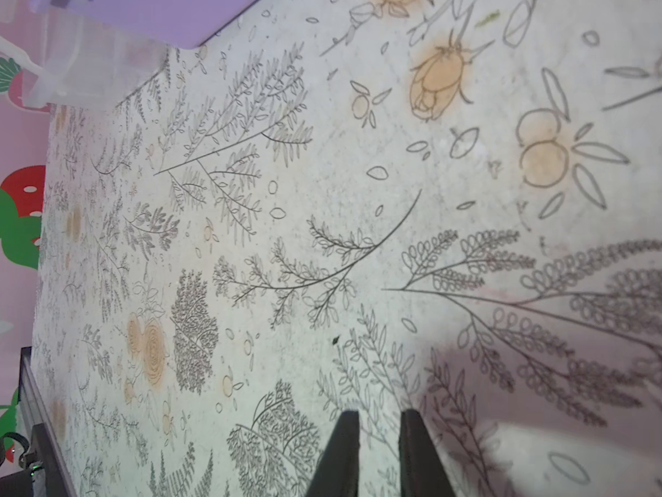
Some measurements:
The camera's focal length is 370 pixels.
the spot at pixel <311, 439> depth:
5.5in
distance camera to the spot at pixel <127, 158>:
12.5in
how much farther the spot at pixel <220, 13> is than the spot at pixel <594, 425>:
4.2in
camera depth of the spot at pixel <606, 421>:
2.8in
